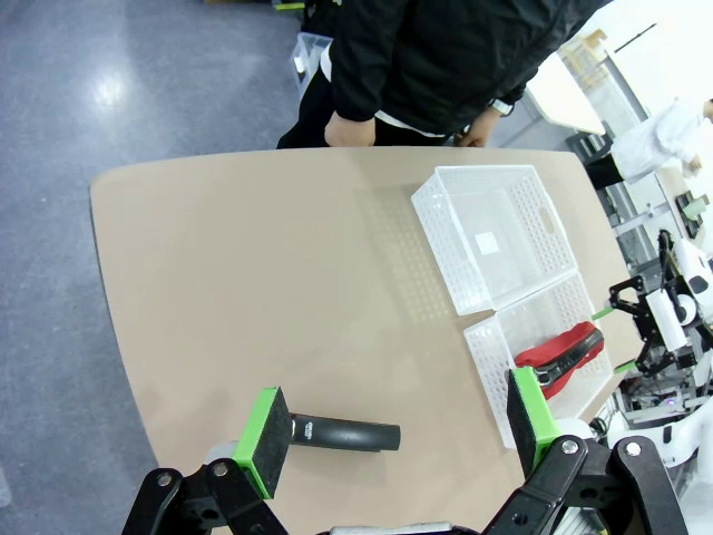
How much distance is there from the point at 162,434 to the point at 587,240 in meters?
0.974

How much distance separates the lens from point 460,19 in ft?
1.651

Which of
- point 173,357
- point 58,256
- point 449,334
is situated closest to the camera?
point 173,357

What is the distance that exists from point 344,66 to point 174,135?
42.54 inches

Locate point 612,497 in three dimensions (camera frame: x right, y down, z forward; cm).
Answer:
(6.5, 5.7, 7.7)

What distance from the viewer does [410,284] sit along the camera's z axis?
546mm

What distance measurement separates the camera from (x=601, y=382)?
617mm

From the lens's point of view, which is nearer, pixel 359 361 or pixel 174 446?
pixel 174 446

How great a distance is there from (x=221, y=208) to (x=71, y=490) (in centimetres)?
104.2

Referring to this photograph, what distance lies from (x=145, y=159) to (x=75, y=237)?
15.31 inches

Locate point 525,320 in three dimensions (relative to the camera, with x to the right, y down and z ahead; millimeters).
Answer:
(291, 81, 654)

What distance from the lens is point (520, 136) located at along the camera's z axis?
124.2cm

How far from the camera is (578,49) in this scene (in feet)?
8.164

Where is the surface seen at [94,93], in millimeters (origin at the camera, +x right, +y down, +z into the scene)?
(-1033, -709, 1241)

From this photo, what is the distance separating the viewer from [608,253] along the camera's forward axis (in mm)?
951

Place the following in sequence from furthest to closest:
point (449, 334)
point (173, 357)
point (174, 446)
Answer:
1. point (449, 334)
2. point (173, 357)
3. point (174, 446)

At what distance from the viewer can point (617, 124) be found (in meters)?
2.669

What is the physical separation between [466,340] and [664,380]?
2520mm

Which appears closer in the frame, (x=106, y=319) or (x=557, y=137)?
(x=106, y=319)

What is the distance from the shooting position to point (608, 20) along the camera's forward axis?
2.388 m

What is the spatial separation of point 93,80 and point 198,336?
150.5 centimetres

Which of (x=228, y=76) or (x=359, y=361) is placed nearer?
(x=359, y=361)

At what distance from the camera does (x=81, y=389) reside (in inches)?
37.57
